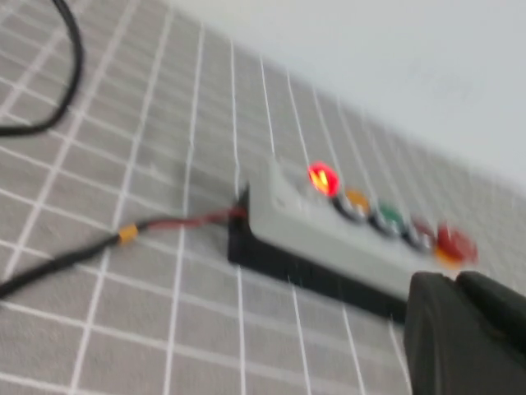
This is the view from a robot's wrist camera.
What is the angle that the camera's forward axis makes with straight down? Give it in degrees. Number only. 59
